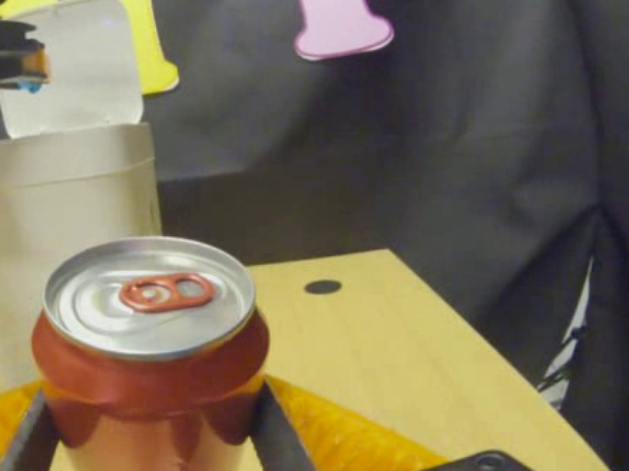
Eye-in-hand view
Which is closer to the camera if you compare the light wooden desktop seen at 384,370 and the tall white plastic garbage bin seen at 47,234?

the tall white plastic garbage bin

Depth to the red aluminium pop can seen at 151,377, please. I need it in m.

about 0.088 m

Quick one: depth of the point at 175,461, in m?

about 0.103 m

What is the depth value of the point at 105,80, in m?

about 0.481 m

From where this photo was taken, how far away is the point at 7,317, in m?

about 0.367 m

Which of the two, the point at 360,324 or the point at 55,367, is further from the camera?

the point at 360,324

